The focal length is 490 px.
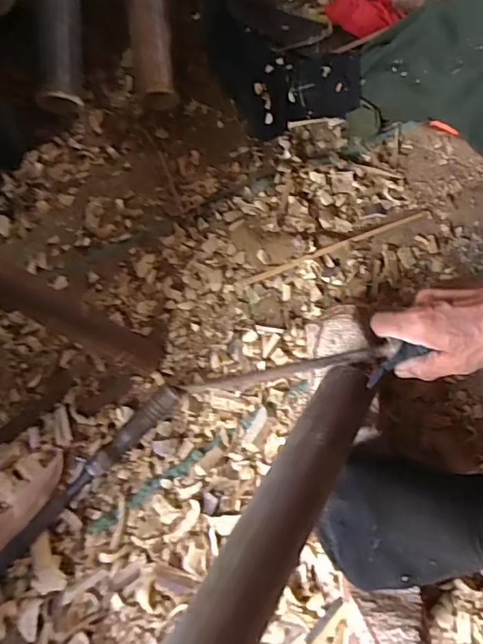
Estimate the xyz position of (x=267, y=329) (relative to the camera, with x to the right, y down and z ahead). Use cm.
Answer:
(3.5, 0.3, 58.3)

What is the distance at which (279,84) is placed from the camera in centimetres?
60.9

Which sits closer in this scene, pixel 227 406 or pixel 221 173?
pixel 227 406

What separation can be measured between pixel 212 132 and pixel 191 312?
0.263m

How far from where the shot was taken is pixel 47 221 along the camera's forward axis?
2.194 ft

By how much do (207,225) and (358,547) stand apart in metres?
0.397

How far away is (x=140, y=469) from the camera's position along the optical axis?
0.573m

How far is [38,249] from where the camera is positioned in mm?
661

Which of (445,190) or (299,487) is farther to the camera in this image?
(445,190)

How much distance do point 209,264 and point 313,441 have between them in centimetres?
28.2

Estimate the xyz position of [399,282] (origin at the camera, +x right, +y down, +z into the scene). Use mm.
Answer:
(199, -53, 581)

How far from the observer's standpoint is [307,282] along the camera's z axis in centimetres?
59.9

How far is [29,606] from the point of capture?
1.793 ft

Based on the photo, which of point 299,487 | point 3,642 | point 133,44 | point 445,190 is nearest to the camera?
point 299,487

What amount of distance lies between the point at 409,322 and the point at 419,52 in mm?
309

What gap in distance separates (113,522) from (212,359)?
0.605 feet

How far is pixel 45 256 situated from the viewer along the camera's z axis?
659 millimetres

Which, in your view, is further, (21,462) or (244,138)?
(244,138)

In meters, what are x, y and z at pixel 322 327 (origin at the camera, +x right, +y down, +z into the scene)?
(0.091, 0.002, 0.524)

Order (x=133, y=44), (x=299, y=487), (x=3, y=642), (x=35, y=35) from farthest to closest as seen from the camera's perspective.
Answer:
(x=35, y=35) > (x=133, y=44) > (x=3, y=642) > (x=299, y=487)

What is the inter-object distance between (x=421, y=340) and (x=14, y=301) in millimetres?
381

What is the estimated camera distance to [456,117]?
0.486 meters

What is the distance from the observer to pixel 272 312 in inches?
23.44
